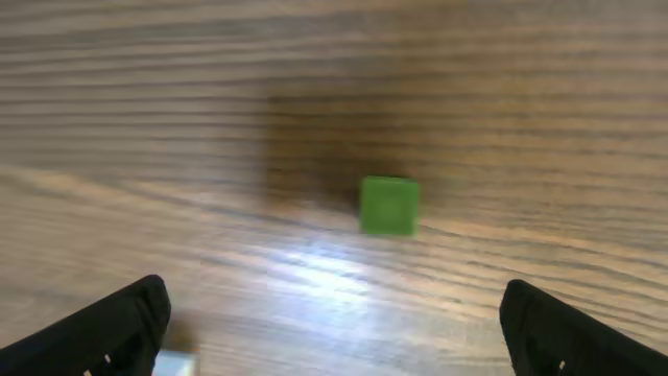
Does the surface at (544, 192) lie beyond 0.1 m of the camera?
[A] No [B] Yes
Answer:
B
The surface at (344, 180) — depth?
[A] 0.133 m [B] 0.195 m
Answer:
B
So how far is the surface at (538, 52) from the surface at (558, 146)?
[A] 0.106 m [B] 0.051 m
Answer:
B
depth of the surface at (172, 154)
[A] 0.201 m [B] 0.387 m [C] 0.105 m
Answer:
A
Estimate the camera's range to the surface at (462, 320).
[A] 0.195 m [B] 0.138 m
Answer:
A
